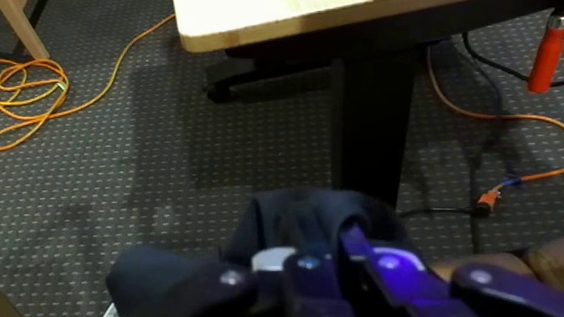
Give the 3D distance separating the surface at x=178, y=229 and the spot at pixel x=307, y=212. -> 33.7 inches
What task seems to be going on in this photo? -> The gripper seems to be handling a piece of dark cloth.
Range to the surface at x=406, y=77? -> 23.0 inches
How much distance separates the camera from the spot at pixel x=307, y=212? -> 6.3 inches
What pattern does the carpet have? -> Small, light, regularly spaced specks
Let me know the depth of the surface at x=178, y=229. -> 38.8 inches
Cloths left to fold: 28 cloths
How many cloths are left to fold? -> 28 cloths
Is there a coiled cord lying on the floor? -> Yes, on the left
